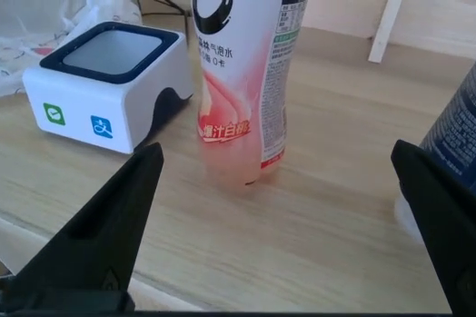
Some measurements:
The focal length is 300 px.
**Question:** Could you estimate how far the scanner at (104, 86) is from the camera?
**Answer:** Roughly 22 centimetres from the viewpoint.

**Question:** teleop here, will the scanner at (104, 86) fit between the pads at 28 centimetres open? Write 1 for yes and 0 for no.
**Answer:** 1

